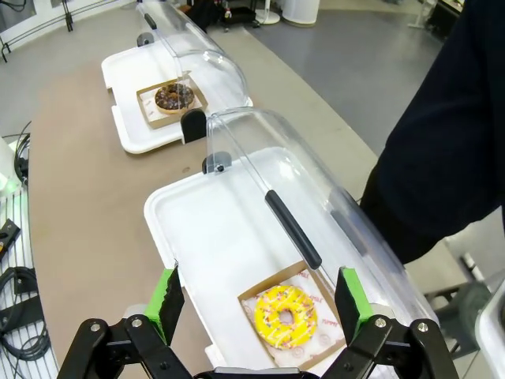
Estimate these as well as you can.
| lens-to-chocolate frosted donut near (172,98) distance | 61.9 cm. |
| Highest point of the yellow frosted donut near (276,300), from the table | 4.1 cm. |
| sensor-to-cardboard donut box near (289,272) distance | 42.9 cm. |
